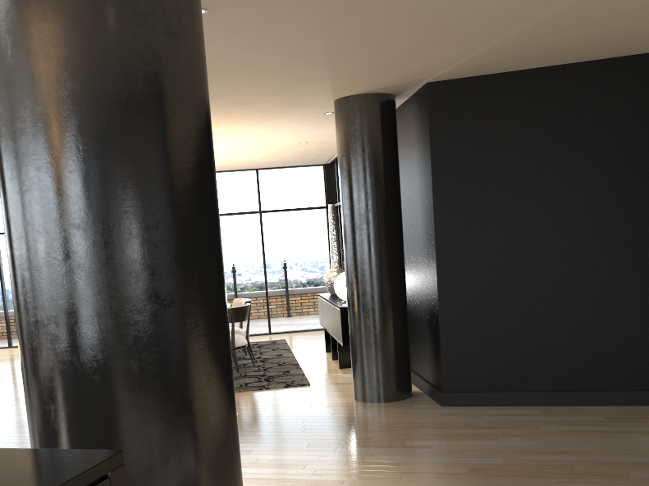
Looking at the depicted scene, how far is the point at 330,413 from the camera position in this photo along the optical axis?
20.4 feet

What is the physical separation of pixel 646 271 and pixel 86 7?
467cm

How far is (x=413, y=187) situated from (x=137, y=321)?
441cm

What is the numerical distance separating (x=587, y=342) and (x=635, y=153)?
1519 mm

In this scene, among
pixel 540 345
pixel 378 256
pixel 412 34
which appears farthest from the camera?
pixel 378 256

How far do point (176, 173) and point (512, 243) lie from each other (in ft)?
12.4

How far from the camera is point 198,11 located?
3.12m

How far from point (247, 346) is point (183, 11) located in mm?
6143

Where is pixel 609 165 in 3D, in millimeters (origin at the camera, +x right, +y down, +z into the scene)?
(2223, -591, 5828)

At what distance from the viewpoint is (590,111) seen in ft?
19.2

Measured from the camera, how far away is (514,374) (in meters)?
6.04

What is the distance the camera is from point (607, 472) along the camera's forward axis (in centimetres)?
426

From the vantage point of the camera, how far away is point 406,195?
7114mm

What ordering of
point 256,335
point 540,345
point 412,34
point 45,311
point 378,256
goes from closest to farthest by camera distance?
point 45,311 → point 412,34 → point 540,345 → point 378,256 → point 256,335

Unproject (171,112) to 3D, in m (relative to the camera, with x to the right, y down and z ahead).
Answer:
(-0.60, -0.51, 2.92)

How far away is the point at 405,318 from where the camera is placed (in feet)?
21.7

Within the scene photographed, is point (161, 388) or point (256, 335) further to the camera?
point (256, 335)

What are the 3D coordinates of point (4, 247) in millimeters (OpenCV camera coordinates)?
(-5638, 73, 12712)

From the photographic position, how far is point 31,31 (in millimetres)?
2720

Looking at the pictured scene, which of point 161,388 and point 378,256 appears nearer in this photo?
point 161,388

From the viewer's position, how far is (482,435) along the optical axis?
205 inches

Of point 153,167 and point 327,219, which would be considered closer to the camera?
point 153,167

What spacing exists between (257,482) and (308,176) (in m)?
8.05
